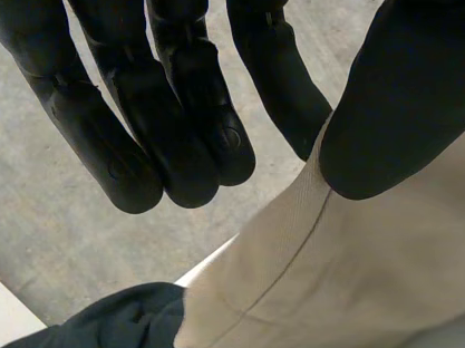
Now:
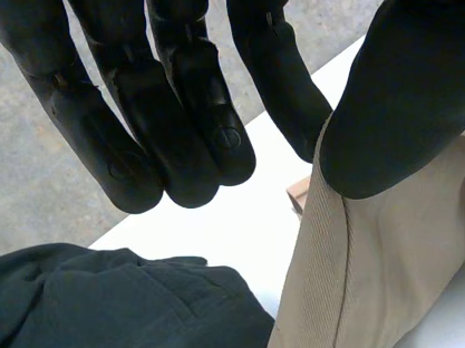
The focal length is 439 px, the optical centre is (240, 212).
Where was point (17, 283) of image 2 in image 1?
[125, 325]
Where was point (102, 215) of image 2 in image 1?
[192, 249]
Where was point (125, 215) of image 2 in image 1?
[214, 249]
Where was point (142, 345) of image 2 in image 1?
out of view
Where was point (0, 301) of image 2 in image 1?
[111, 343]
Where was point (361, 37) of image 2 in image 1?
hidden
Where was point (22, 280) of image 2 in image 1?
[129, 321]
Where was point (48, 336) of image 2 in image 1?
out of view
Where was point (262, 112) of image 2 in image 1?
hidden
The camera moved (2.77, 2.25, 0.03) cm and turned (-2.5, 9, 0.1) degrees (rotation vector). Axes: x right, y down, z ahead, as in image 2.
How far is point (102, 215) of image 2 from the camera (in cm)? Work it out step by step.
Same point in image 1: (192, 249)
Lens distortion: small
With the camera's turn undone = (192, 249) rotated by (2.5, -9, -0.1) degrees = (121, 231)
Parallax in x = 121 - 102 = 19 px
Pixels from centre = 121 - 240 = -119 px
Depth = (focal length · move right - pixels from centre · move ahead) / parallax = (439 · 2.77 - (-119) · 0.03) / 19 = (1216.03 - (-3.57)) / 19 = 1219.6 / 19 = 64.2 cm
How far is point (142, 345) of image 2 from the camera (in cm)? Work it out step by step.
Same point in image 1: out of view, so can't triangulate
Estimated depth ≈ 25.0 cm
